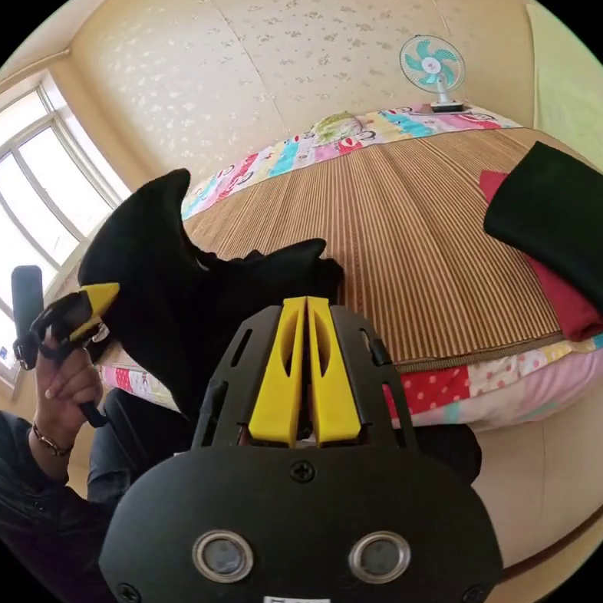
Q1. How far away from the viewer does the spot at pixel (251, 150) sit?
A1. Looks like 157.1 cm.

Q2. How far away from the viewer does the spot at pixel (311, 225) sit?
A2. Looks like 55.6 cm.

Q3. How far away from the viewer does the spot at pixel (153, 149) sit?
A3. Looks like 148.4 cm.

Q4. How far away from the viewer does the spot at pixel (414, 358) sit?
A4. Looks like 25.9 cm.

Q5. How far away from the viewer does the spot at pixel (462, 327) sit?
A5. Looks like 25.2 cm.

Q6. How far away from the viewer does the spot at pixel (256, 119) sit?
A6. Looks like 136.1 cm.

